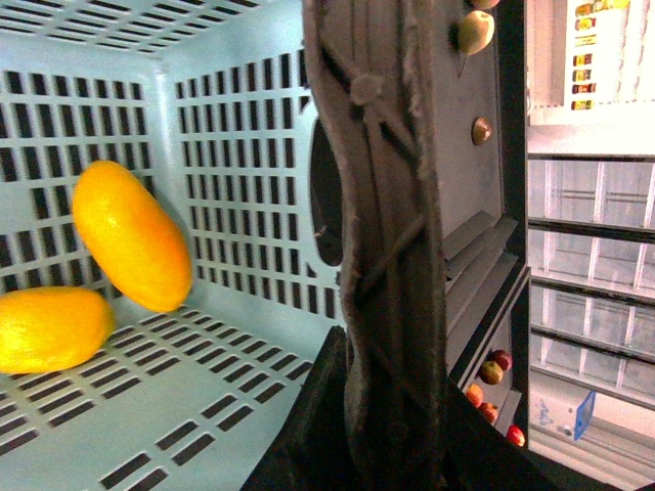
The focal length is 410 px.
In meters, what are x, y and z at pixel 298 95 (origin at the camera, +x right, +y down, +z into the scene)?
(-0.018, -0.097, 0.254)

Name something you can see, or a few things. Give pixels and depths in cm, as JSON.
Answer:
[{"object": "yellower lemon", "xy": [45, 328], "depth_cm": 25.3}, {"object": "longer orange mango", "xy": [132, 249], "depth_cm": 27.9}]

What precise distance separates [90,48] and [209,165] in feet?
0.340

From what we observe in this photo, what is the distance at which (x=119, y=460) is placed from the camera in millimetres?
206

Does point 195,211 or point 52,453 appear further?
point 195,211

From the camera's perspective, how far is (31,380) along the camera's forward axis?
0.840 ft

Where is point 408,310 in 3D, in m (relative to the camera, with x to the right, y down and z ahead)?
(0.013, 0.010, 0.066)

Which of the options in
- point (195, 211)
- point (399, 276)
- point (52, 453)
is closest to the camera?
point (399, 276)

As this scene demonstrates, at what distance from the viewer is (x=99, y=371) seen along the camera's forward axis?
0.866 feet

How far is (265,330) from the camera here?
0.310m

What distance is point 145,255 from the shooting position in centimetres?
28.6

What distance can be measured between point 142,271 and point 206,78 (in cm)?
14.4

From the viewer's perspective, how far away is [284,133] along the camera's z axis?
269mm

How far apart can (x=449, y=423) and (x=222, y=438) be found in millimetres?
185

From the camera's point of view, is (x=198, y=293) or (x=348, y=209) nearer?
(x=348, y=209)

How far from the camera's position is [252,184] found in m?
0.290

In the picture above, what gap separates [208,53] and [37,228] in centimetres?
16.2

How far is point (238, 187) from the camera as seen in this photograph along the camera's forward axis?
0.974 ft
